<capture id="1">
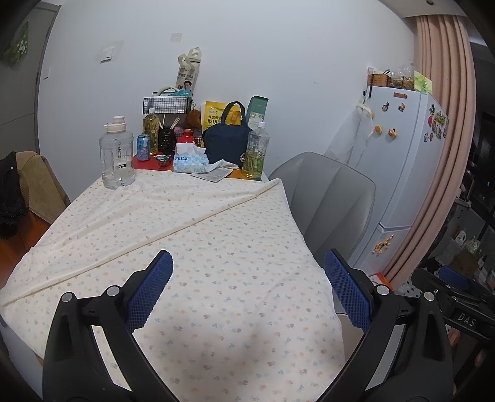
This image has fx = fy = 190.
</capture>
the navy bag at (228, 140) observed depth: 79.4 centimeters
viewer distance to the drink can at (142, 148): 73.5 centimeters
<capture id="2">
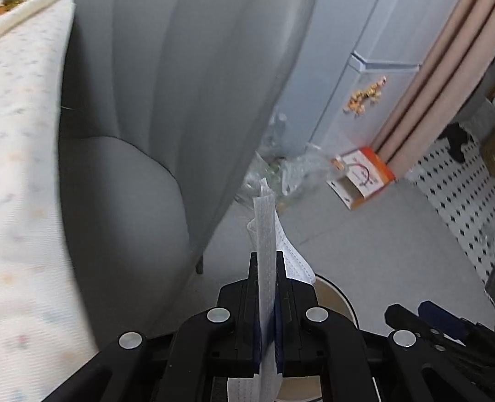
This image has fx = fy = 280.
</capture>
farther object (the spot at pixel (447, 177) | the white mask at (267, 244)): the spot at pixel (447, 177)
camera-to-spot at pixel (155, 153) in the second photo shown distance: 53.0 centimeters
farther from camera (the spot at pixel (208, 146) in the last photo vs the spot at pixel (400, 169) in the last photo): the spot at pixel (400, 169) in the last photo
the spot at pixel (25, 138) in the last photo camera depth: 15.4 centimeters
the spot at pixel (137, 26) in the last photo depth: 38.3 centimeters
